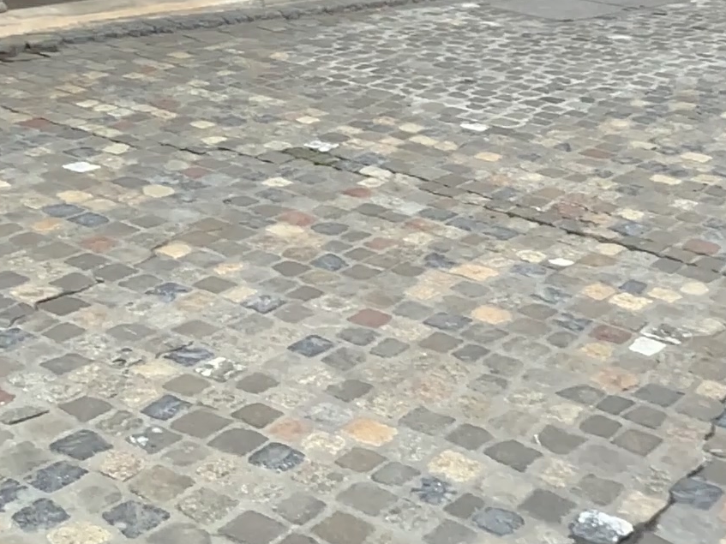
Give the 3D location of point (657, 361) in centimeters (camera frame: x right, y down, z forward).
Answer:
(66, 20, 309)

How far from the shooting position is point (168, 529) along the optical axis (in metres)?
2.47

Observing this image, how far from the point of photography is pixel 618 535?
246 cm

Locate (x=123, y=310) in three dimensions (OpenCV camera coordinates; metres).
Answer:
(-0.56, 0.09, 3.30)

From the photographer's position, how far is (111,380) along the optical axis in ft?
9.74

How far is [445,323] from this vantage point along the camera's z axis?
327cm

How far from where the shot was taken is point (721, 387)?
298cm

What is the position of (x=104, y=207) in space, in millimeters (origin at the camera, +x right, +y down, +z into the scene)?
(-722, -182, 3934)

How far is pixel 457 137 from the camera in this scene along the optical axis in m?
4.71

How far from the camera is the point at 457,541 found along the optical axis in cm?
244

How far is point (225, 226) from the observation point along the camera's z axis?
12.5 feet

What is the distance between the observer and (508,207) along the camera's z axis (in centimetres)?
404
